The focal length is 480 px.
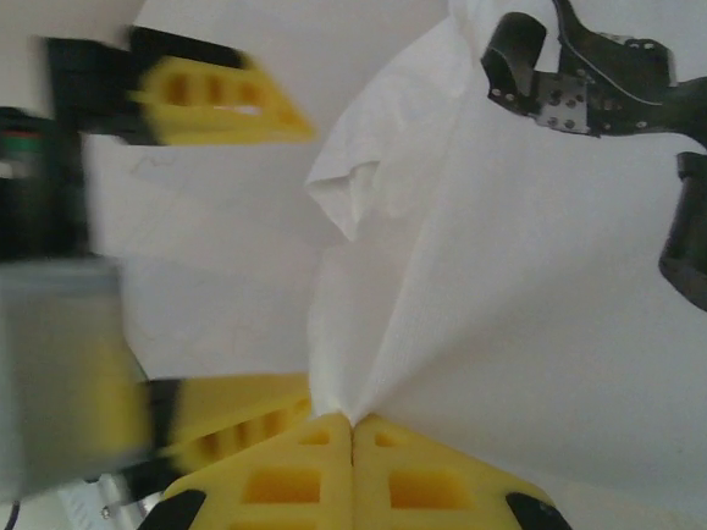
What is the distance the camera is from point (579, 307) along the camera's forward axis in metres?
0.224

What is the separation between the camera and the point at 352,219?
32.6cm

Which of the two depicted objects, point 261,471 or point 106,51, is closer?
point 261,471

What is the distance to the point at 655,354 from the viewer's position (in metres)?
0.213

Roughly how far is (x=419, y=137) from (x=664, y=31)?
0.135 meters

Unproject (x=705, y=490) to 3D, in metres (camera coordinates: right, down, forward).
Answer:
(0.147, 0.094, 0.200)

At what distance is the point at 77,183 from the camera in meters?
0.136

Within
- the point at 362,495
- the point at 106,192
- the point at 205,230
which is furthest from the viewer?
the point at 106,192

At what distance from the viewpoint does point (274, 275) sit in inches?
14.00

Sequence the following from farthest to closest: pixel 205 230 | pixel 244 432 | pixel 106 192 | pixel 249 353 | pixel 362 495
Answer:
pixel 106 192
pixel 205 230
pixel 249 353
pixel 244 432
pixel 362 495

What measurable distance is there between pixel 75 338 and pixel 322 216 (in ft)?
0.851

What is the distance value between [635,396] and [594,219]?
82 mm

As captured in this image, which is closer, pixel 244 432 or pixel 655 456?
pixel 244 432

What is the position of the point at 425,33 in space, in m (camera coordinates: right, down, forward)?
(0.049, -0.156, 0.323)

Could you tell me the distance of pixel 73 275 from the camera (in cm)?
8.6

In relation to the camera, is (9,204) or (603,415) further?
(603,415)

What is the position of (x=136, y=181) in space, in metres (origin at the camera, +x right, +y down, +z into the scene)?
(-0.220, -0.085, 0.481)

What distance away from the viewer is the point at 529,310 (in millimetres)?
222

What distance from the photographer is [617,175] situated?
0.228m

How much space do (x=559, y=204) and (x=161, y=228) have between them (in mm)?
347

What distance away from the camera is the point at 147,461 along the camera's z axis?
14.5 cm

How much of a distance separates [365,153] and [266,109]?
0.163 m

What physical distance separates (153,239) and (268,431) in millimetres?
324
